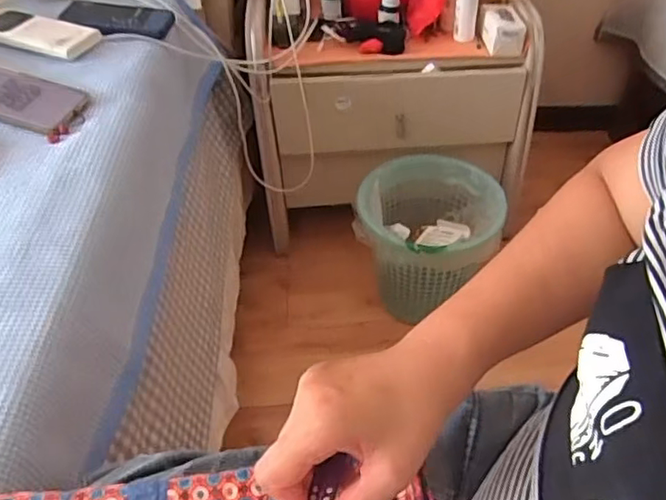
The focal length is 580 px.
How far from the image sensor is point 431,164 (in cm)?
103.7

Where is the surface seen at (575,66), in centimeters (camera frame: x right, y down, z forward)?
(63.4, -47.9, 144.5)

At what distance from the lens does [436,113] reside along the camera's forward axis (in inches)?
39.92

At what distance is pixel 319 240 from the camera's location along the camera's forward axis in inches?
46.82

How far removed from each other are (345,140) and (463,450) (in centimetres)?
71.8

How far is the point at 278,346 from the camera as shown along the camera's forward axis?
106.4 centimetres

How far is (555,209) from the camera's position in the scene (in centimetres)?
40.3

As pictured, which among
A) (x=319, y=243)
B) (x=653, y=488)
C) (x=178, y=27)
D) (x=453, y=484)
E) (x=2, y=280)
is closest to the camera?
(x=653, y=488)

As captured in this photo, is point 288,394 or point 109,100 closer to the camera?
point 109,100

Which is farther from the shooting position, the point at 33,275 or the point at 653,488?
the point at 33,275

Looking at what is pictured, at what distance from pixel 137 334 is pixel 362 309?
1.782 feet

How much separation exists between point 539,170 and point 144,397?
1083 mm

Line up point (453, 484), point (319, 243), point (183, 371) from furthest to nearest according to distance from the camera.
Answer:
1. point (319, 243)
2. point (183, 371)
3. point (453, 484)

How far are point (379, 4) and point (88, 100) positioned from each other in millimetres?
557

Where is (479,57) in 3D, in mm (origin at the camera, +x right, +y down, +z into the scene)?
(251, -328, 959)

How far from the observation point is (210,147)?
937mm

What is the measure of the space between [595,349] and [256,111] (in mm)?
838

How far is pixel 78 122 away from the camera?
27.00 inches

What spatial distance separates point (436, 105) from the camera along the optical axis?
1.004 m

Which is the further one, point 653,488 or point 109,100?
point 109,100

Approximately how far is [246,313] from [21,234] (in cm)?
59.3

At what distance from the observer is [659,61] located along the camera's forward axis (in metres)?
1.084

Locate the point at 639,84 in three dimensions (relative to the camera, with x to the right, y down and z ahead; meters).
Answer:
(0.799, -0.432, 1.430)
